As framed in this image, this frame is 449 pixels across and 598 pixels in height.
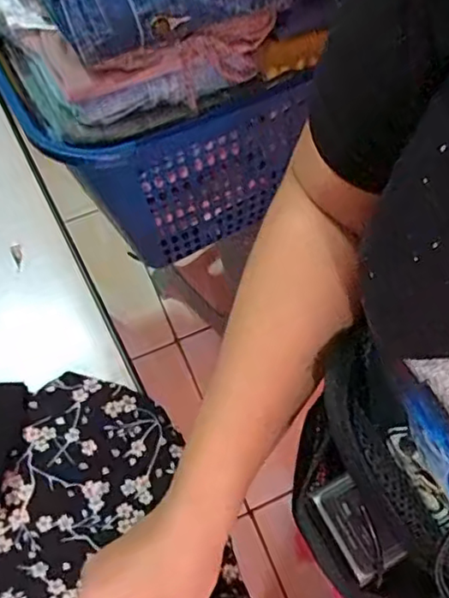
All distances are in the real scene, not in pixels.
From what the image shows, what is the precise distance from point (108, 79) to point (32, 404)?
310 mm

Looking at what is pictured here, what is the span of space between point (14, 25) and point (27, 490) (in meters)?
0.457

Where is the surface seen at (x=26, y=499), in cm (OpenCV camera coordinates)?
(-14.9, 15.5, 46.7)

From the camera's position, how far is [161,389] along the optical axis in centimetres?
132.9

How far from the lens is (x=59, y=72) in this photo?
0.602m

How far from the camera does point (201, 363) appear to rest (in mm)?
1347

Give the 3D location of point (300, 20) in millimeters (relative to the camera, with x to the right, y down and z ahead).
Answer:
(83, -293, 656)

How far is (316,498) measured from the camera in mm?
316

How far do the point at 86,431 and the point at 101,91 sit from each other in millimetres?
322

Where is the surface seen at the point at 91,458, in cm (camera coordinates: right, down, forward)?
(-10.5, 13.1, 48.7)

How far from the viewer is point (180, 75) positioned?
63.0 centimetres

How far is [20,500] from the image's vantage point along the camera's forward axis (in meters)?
0.466

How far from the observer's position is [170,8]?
0.536 m

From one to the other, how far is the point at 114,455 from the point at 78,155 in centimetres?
31.0

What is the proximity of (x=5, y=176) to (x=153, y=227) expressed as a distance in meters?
0.183

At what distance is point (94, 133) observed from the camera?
2.097ft

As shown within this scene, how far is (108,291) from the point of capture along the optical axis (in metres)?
1.333
